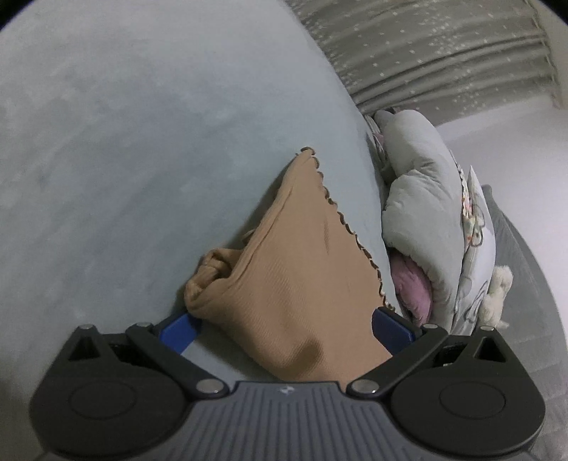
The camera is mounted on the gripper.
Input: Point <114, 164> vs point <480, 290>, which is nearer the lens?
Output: point <114, 164>
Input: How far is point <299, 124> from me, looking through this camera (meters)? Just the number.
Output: 0.382
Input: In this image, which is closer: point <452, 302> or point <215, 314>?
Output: point <215, 314>
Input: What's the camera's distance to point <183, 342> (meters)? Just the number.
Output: 0.111
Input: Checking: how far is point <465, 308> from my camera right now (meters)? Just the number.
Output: 0.612
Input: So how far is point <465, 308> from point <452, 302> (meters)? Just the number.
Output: 0.081
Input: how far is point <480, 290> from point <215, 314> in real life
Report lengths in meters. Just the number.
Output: 0.801
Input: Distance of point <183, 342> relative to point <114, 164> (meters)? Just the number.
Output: 0.102
